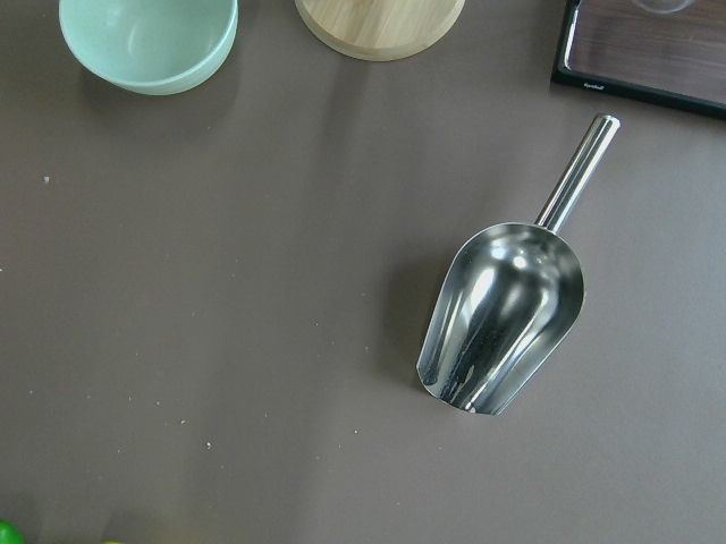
what is distance of the point at (627,17) to the camera
approximately 43.9 cm
how about the point at (666,109), is it farther than 18 cm from the camera
Write 1 for yes and 0 for no.
1
Checking: how far is the point at (83,411) from the point at (627,17)?
approximately 54.6 cm
Give me the depth of the point at (366,189).
approximately 42.8 cm
